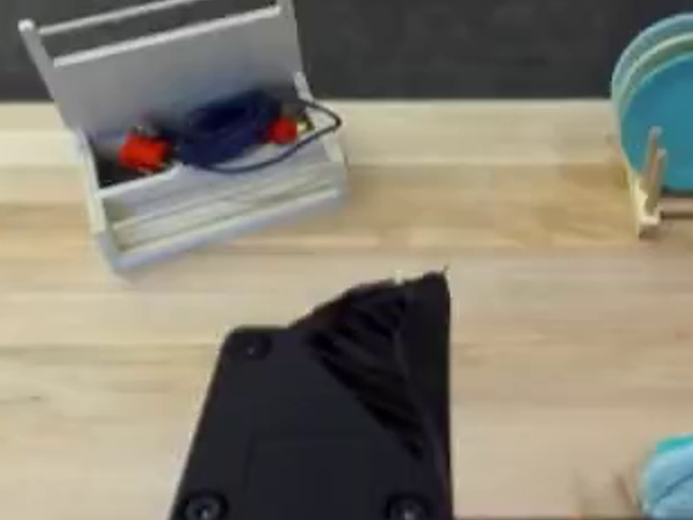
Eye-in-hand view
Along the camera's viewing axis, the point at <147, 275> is 62 centimeters out.
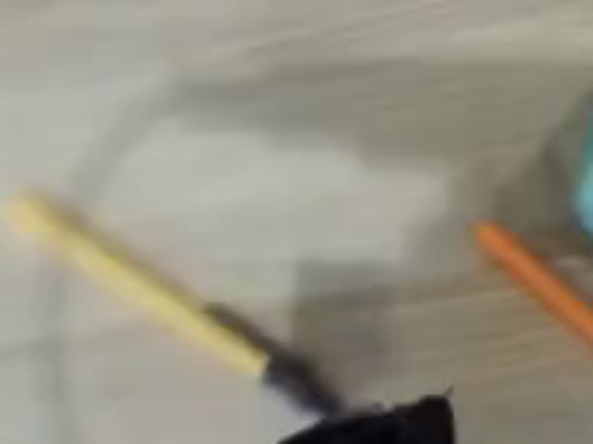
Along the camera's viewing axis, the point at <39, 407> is 42 centimeters out.
